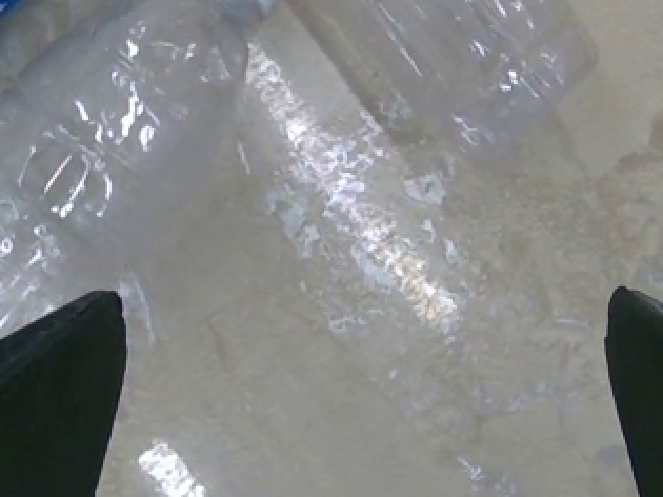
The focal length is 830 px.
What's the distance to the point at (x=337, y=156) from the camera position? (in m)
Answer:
0.319 meters
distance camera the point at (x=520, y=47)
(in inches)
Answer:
9.9 inches
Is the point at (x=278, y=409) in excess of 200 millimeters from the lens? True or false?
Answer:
true
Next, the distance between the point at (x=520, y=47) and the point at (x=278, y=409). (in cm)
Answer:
16.6 centimeters
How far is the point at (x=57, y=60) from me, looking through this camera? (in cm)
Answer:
25.2 centimeters
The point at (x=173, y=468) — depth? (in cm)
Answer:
32.3 centimeters
